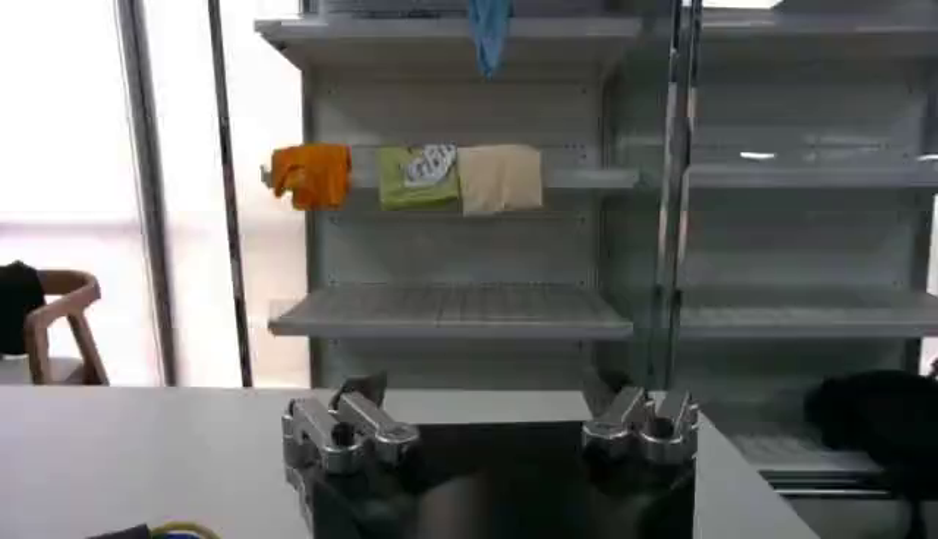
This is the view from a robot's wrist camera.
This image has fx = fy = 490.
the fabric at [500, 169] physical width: 183 mm
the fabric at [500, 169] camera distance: 1127 mm
